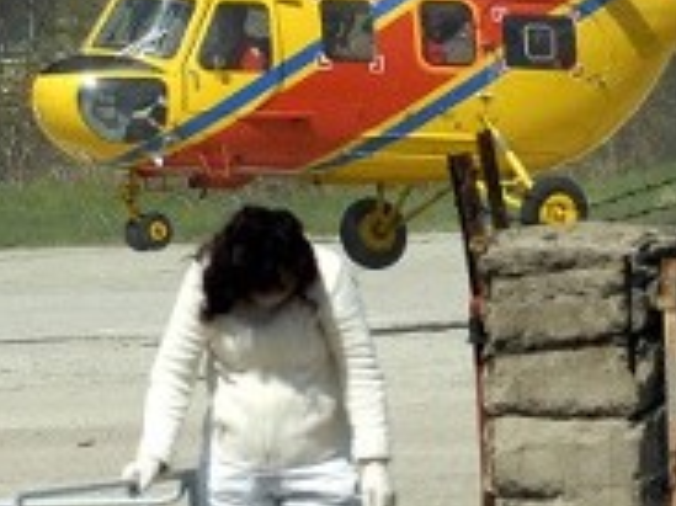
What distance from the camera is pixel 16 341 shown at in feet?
112

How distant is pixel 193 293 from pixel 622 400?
4.92 ft

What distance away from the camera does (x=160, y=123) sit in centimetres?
3488

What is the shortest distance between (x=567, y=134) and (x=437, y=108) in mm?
1526

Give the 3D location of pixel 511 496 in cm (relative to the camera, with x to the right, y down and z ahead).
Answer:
(50, 70, 1418)

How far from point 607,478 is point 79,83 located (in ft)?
69.0

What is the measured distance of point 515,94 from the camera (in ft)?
119

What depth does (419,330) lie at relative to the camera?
32.5 m

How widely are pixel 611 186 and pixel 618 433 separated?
140ft

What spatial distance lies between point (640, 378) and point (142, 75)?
68.2ft

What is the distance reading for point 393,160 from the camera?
36245mm

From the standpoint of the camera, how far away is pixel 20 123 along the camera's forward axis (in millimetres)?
66952

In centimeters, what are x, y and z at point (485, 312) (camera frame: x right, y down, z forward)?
(43, 17, 1432)

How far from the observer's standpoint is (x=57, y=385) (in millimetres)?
29547

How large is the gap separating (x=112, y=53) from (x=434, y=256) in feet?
36.8

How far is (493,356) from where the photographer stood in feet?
46.9

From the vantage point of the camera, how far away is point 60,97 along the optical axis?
114ft

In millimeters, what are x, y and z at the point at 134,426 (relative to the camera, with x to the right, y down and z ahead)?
(-1074, 918, 26279)
